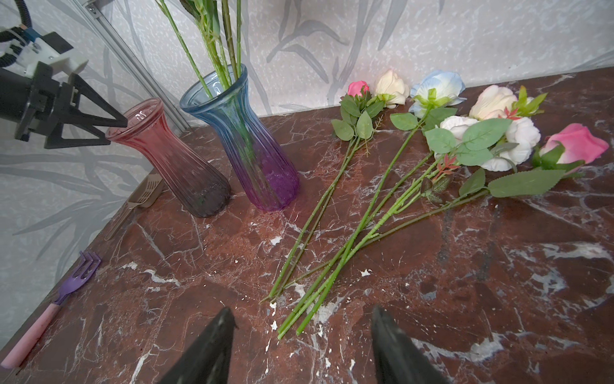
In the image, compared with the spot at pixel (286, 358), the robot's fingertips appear higher.
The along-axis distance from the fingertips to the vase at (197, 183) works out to 325 mm.
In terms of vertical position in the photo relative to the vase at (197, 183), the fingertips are further down.
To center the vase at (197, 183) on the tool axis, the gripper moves 194 mm to the left and 85 mm down.
